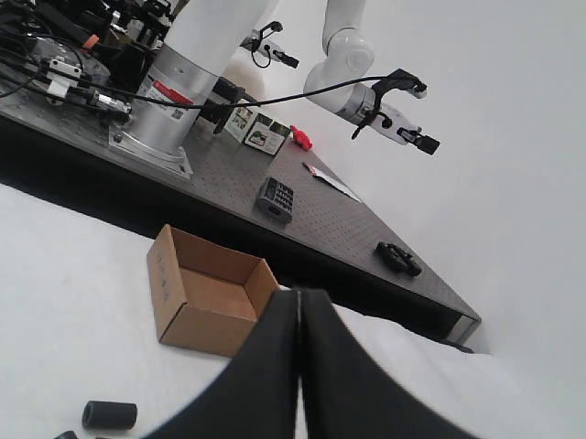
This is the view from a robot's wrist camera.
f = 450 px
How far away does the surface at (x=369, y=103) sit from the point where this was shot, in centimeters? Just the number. 85.7
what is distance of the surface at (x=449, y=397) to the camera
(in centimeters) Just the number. 68.8
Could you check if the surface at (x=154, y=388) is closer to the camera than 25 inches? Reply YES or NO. YES
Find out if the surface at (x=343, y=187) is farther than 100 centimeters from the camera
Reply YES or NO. YES
